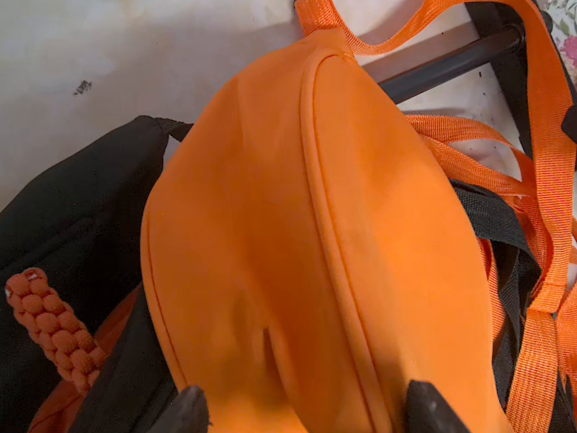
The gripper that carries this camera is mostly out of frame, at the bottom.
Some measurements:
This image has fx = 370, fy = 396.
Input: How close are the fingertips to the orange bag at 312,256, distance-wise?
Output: About 37 millimeters.
